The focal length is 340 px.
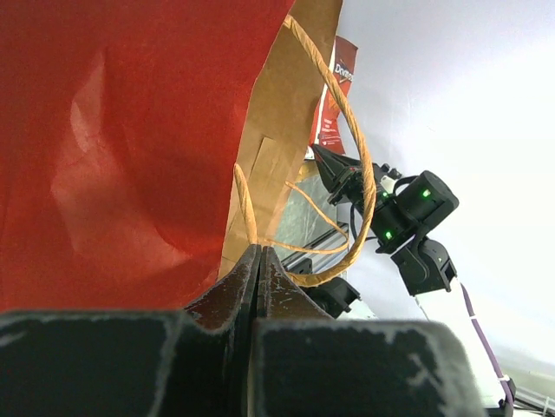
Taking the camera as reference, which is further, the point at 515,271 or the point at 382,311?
the point at 382,311

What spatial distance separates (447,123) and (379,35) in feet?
0.79

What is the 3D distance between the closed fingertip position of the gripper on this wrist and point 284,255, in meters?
0.56

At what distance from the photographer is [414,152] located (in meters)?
0.75

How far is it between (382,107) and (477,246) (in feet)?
1.21

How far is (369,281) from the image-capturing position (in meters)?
0.94

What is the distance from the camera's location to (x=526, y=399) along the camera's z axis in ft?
2.44

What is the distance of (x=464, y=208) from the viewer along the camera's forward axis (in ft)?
2.38

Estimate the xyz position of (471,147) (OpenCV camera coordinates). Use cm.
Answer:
(39.5, -12.9, 68.2)

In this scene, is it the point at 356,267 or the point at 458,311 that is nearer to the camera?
the point at 458,311

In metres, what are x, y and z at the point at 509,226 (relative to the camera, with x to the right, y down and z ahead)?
(0.474, 0.031, 0.684)

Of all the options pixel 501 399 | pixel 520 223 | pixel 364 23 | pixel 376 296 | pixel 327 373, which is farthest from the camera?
pixel 376 296

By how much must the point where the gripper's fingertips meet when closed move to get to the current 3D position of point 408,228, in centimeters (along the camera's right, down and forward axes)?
(19.6, 0.7, 35.5)

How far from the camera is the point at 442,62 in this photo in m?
0.67

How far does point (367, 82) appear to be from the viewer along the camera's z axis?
30.28 inches

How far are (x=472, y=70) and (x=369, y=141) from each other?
0.810 feet

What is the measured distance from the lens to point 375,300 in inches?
36.96

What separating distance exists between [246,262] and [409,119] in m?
0.72

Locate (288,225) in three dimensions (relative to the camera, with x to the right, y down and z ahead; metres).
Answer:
(0.024, 0.030, 0.697)

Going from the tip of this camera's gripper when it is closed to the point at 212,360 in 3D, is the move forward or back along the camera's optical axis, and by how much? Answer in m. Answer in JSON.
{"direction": "back", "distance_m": 0.100}

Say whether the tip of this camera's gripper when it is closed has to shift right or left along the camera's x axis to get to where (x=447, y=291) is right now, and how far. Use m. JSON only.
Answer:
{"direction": "right", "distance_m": 0.243}

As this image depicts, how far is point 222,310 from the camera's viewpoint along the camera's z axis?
0.262 feet

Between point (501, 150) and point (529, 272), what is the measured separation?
25.9cm

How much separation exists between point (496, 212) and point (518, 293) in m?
0.18

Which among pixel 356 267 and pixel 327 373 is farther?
pixel 356 267

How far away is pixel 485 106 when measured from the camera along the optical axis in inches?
25.48

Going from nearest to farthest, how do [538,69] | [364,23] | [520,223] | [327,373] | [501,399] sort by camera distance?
[327,373] → [501,399] → [538,69] → [520,223] → [364,23]
